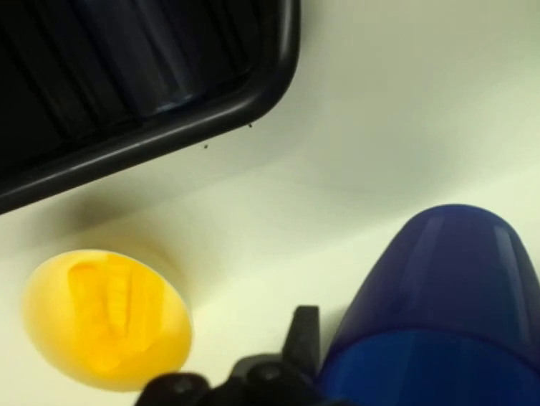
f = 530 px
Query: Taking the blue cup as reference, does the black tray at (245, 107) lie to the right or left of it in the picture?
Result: Left.
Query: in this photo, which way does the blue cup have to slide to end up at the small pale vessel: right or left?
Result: Left.
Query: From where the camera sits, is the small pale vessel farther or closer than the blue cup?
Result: Farther.
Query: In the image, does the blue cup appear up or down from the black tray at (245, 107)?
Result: Down.
